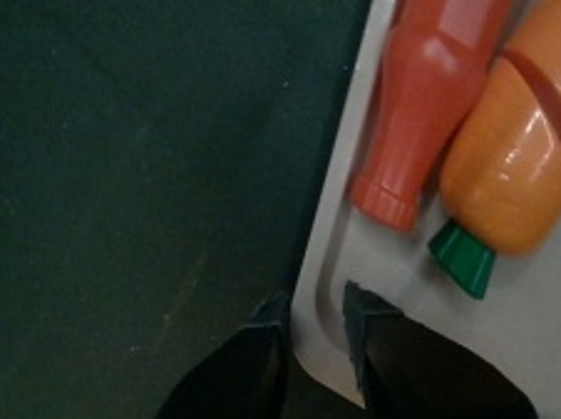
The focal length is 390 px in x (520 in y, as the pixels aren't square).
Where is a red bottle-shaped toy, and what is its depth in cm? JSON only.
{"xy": [438, 73], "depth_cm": 10.9}
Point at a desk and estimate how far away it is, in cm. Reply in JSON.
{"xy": [127, 172], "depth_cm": 13.9}
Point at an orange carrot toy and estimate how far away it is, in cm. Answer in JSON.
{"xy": [537, 122], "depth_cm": 10.6}
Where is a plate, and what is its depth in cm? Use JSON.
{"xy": [549, 345], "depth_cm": 14.4}
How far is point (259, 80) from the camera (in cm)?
13.2
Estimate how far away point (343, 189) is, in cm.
13.1
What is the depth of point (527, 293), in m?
0.141
